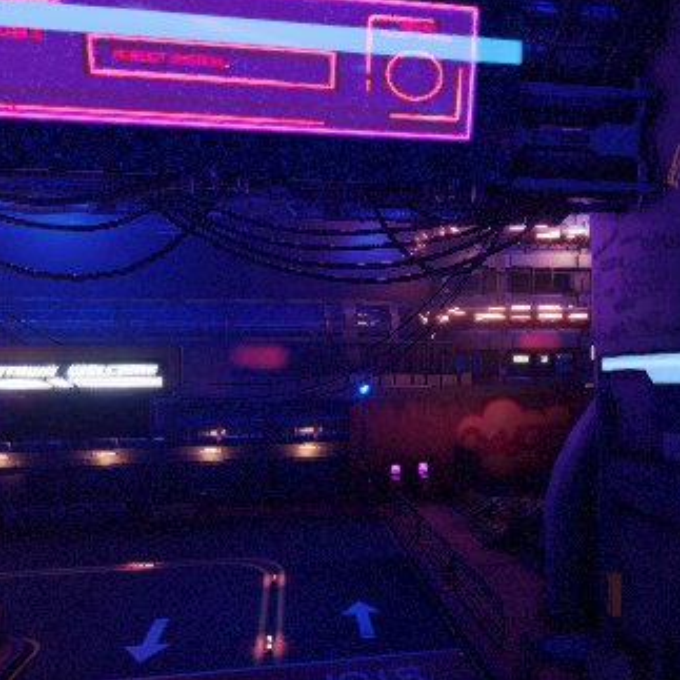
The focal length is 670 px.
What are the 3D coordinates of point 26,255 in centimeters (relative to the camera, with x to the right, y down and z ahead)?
(-2035, -555, 4758)

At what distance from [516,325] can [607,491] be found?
25.1 m

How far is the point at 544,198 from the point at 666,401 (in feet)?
25.4

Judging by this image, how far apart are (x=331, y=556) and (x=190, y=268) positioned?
35.1 meters

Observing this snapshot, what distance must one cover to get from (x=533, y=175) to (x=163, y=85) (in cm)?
807

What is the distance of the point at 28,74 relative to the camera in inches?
526

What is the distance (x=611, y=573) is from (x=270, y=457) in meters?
24.7

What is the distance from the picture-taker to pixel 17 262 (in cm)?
4754

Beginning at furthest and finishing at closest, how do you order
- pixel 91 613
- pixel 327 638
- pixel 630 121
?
pixel 91 613 → pixel 327 638 → pixel 630 121

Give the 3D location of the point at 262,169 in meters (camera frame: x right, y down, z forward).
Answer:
(-1.48, -3.46, 14.02)

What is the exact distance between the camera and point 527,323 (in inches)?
1484

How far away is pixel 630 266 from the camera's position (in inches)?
643

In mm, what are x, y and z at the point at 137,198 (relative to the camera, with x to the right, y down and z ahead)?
(-4248, -3046, 15257)

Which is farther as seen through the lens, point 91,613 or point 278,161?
point 91,613

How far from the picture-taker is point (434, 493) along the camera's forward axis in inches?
1398

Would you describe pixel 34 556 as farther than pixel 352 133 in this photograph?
Yes

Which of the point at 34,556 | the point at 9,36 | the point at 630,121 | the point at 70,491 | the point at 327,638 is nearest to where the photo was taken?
the point at 9,36

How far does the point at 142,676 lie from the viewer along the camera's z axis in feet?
52.7

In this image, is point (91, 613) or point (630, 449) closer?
point (630, 449)

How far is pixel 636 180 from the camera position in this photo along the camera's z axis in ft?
50.2

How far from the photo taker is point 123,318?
1368 inches

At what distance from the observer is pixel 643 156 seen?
1516 centimetres

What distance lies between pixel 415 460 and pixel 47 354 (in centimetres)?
2639
